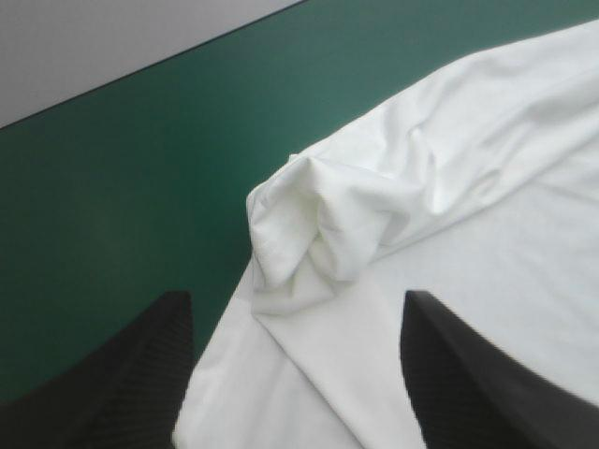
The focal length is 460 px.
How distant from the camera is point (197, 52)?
0.37 metres

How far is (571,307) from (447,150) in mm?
117

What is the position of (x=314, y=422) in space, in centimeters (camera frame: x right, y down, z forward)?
(1.1, 13.1, 27.6)

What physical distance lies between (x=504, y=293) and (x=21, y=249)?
33.3 cm

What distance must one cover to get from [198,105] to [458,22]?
202mm

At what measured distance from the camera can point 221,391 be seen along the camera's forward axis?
0.29m

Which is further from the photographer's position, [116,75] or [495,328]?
[116,75]

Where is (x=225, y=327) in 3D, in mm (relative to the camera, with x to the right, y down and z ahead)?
(-46, 82, 302)

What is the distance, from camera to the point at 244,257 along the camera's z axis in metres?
0.32

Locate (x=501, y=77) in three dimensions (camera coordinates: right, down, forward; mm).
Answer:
(141, -86, 321)

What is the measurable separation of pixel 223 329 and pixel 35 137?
223 millimetres

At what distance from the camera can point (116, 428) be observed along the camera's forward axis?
7.4 centimetres

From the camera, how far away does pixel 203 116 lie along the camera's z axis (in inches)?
13.92

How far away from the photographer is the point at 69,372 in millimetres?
80

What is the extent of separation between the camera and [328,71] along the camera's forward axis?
347 mm

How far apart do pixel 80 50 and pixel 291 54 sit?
0.18 metres

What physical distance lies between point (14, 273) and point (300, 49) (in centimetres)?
26.9

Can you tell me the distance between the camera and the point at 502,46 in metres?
0.33

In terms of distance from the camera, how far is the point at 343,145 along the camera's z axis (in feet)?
1.06
